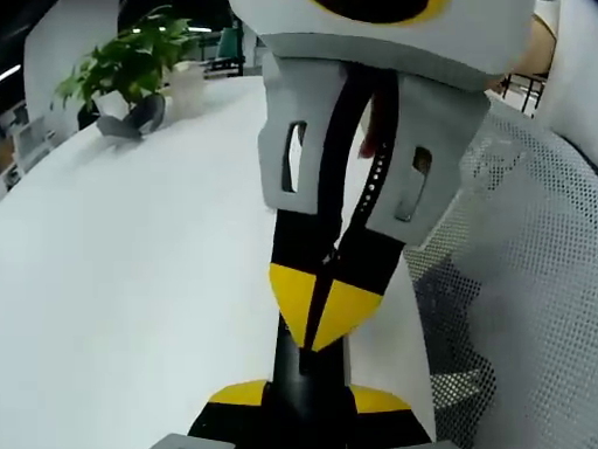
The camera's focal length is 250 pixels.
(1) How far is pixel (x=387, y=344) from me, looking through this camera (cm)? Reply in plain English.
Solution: Around 13.9 cm.
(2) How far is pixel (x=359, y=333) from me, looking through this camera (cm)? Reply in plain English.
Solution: Around 14.6 cm.
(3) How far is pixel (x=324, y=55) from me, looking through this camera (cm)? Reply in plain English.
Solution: Around 7.6 cm.
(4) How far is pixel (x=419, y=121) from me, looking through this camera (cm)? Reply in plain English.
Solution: Around 7.7 cm.
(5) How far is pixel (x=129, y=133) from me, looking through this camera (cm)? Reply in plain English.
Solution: Around 37.3 cm.
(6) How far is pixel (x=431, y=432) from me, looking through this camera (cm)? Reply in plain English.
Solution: Around 9.1 cm.
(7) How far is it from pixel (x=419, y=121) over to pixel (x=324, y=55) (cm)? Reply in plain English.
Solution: Roughly 4.2 cm.
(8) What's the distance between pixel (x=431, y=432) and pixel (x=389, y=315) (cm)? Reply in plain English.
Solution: Approximately 8.8 cm.
